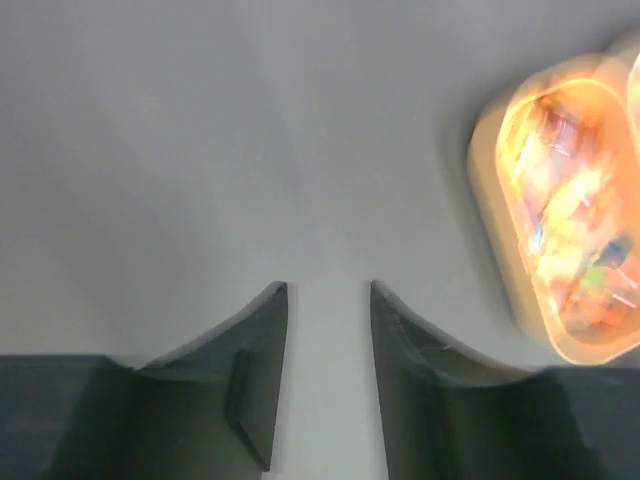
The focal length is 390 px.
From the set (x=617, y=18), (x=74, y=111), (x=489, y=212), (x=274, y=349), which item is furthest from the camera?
(x=617, y=18)

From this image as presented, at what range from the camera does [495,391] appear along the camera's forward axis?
0.141ft

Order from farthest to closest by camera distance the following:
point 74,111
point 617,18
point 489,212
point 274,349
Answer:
point 617,18 > point 489,212 > point 74,111 > point 274,349

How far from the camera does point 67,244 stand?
23.8 centimetres

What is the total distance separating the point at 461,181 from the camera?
281mm

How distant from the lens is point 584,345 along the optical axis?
0.281m

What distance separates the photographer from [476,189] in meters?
0.272

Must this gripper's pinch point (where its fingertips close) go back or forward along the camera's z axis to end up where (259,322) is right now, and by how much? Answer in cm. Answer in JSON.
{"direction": "back", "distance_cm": 4.8}

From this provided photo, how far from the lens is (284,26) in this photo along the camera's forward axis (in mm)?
248

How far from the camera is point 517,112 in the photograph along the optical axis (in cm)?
24.9

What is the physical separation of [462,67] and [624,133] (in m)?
0.122

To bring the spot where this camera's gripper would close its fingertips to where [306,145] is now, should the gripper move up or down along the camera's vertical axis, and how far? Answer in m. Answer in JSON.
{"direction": "up", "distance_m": 0.082}

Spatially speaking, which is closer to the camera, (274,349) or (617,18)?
(274,349)

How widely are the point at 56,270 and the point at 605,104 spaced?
1.228 ft

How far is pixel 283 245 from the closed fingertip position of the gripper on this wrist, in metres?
0.117

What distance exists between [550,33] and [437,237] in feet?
0.559

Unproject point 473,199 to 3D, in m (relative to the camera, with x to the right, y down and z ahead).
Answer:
(0.108, -0.030, 0.284)

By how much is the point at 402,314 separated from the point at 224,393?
0.196 feet

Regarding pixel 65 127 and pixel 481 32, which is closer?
pixel 65 127

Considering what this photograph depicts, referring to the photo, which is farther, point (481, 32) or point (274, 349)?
point (481, 32)

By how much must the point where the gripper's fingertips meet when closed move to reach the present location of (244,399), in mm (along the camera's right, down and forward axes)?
(-17, 12, -73)

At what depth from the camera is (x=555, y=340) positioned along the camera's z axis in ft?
0.874

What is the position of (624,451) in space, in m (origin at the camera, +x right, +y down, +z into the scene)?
(0.023, 0.016, 0.029)

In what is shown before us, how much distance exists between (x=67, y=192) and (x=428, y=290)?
246 millimetres

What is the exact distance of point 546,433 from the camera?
0.112 ft

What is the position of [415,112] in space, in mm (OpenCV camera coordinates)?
(62, -89, 269)

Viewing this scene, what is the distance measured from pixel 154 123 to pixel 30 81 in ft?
0.233
